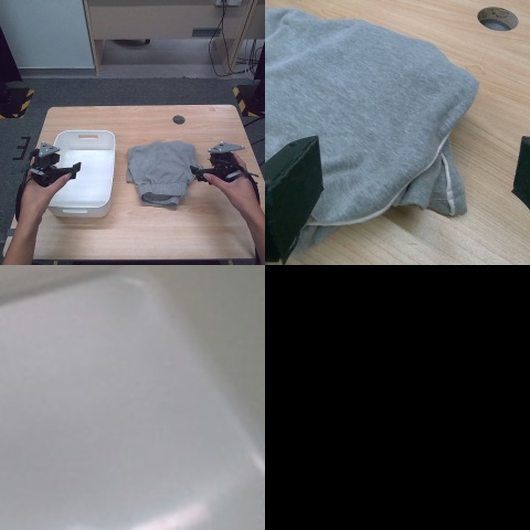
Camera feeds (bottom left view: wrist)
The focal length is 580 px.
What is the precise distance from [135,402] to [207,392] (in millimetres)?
34

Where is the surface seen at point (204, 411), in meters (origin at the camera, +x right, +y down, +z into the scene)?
(0.030, 0.006, 0.266)

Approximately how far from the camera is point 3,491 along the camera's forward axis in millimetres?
226

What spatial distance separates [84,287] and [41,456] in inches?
3.76

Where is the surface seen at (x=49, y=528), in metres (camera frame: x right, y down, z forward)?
(-0.032, 0.050, 0.223)

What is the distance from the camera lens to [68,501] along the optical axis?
0.755 feet

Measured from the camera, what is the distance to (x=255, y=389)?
10.15 inches

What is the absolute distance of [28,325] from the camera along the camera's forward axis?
271mm

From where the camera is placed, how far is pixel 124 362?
271 millimetres

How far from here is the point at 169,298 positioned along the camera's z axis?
0.951 feet

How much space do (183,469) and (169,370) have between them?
4.9 centimetres

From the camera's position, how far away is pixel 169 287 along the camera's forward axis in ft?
0.942

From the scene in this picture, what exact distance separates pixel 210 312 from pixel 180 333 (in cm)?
2.2

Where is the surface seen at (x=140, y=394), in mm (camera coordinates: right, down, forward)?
(2, -1, 264)

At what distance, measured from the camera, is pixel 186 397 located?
268 mm

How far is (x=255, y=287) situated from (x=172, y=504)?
91 mm

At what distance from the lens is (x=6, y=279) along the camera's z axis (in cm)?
26.9
